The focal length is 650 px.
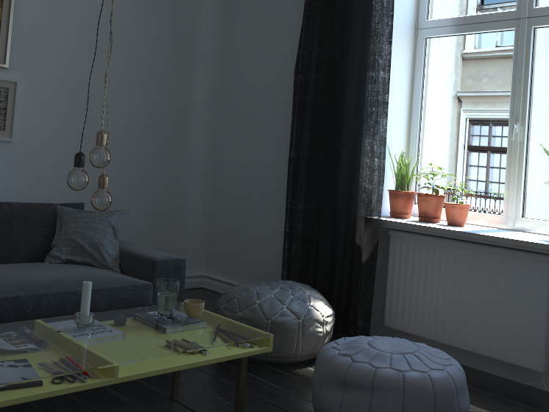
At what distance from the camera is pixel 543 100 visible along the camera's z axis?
152 inches

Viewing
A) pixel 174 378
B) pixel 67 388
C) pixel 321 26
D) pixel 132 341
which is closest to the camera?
pixel 67 388

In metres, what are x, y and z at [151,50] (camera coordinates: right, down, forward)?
(-0.93, -1.17, 4.78)

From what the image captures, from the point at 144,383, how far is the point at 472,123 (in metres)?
2.55

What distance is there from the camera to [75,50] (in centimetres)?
436

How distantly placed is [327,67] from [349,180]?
78 centimetres

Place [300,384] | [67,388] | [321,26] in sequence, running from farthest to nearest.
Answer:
1. [321,26]
2. [300,384]
3. [67,388]

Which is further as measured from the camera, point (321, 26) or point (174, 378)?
point (321, 26)

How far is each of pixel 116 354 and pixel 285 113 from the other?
7019 mm

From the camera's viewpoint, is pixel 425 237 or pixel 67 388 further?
pixel 425 237

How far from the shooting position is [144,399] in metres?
2.94

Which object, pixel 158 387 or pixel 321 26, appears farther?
pixel 321 26

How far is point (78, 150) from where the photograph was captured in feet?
14.7

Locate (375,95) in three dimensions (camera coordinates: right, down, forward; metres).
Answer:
(0.62, -0.68, 3.93)

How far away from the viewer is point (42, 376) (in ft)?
33.1

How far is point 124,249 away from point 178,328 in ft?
23.8

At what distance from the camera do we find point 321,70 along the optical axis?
427cm

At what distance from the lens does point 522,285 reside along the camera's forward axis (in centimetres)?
349

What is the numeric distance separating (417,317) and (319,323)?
70cm

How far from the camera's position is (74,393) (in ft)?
9.63

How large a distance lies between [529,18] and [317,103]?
4.63 feet

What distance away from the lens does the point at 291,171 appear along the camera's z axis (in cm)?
448

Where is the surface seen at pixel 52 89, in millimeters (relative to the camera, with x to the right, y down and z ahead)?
(-1494, -783, 4282)
